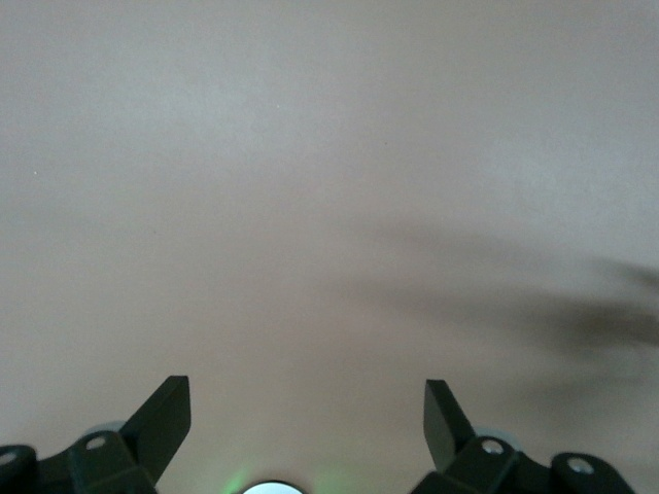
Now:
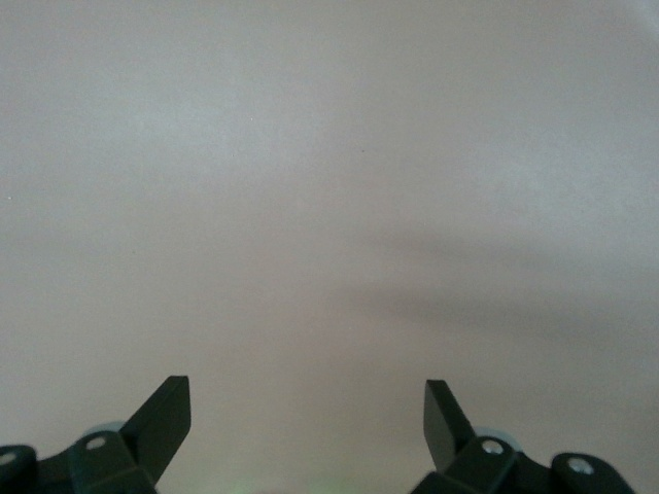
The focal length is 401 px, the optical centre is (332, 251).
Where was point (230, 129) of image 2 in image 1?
[255, 115]
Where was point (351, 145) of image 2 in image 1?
[375, 137]
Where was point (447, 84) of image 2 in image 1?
[473, 81]
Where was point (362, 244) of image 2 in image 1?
[380, 235]
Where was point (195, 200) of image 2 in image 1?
[217, 183]
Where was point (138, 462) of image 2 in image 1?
on the gripper
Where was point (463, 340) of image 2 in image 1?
[473, 332]
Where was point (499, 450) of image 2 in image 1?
on the gripper
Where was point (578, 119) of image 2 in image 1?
[599, 122]
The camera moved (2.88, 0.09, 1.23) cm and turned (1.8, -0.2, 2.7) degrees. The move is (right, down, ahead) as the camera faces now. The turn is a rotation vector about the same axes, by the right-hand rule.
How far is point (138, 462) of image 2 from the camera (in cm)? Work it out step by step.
Match in image 1: it moves with the camera, so can't triangulate
Depth by eye ≈ 11.6 cm
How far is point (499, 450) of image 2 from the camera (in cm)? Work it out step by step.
Match in image 1: it moves with the camera, so can't triangulate
Depth by eye ≈ 10.3 cm
